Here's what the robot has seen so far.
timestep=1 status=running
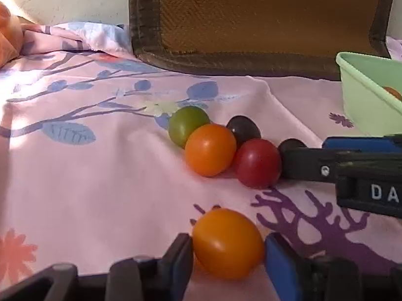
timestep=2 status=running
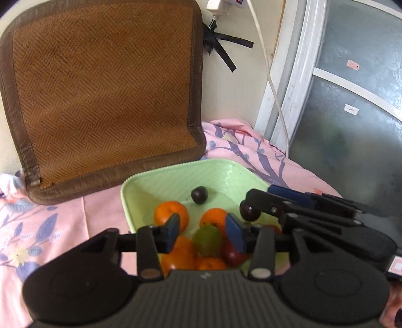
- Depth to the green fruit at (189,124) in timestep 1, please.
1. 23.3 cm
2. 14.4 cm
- 1
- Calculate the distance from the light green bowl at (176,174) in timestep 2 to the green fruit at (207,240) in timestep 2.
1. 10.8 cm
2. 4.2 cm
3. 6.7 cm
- 1
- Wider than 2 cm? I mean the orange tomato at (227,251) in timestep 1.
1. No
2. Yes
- 2
